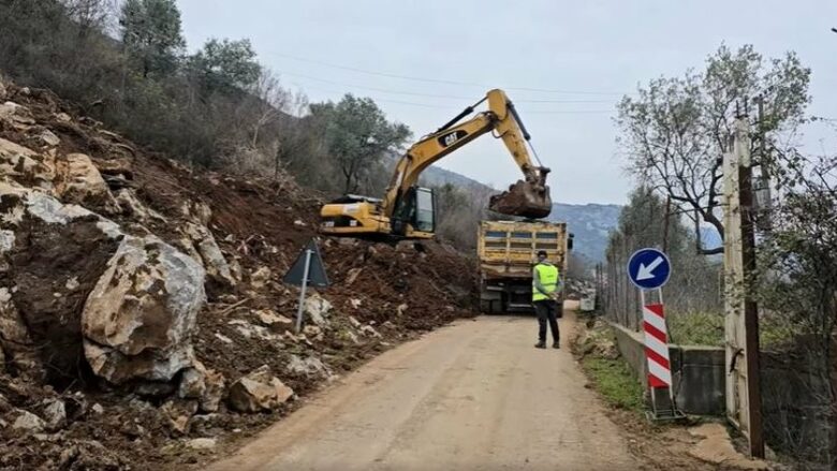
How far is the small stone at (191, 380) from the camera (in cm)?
713.7
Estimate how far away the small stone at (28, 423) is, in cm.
571.5
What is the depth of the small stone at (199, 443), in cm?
639.5
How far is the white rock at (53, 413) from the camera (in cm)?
602.7
